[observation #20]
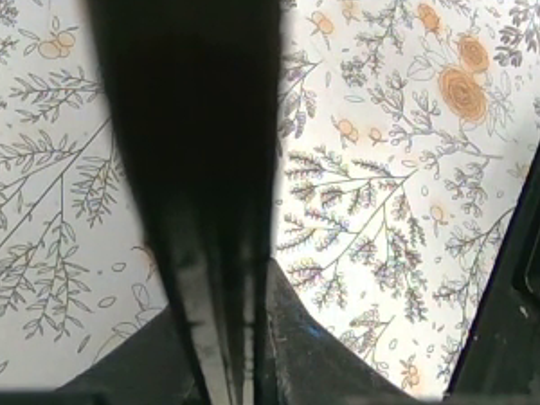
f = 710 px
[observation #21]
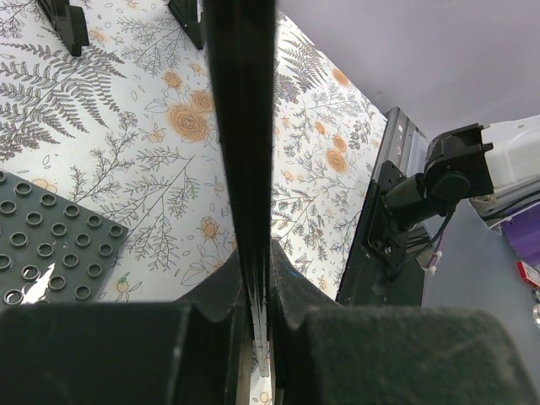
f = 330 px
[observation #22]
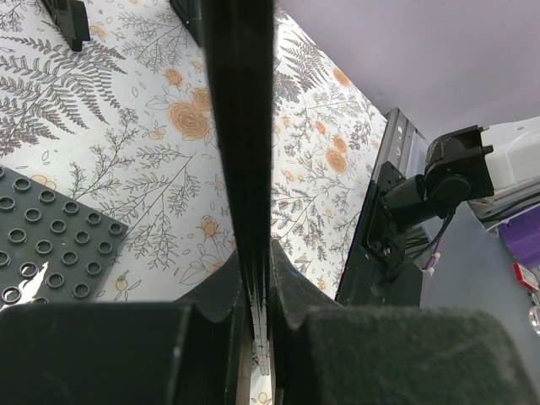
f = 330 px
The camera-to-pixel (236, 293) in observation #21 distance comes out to 9 cm.
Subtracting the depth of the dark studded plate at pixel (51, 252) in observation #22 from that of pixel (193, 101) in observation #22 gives 15 cm.
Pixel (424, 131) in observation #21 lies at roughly 70 cm from the camera.
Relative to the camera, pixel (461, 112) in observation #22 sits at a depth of 64 cm.
